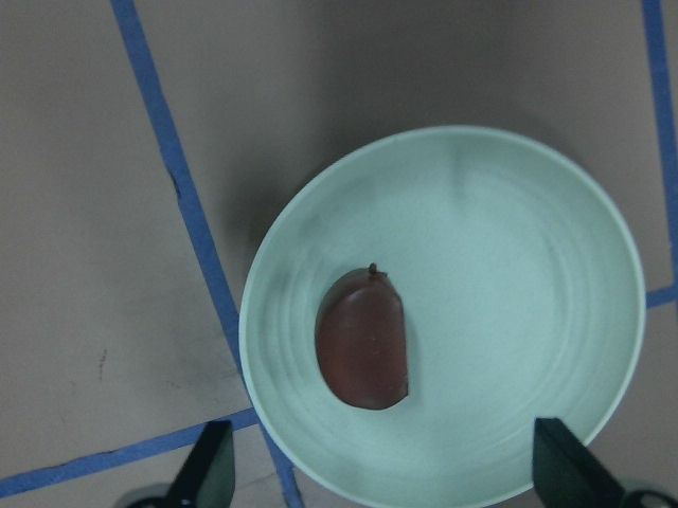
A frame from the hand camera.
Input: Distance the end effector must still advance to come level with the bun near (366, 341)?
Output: 55 millimetres.
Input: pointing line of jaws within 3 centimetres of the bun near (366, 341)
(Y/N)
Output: Y.
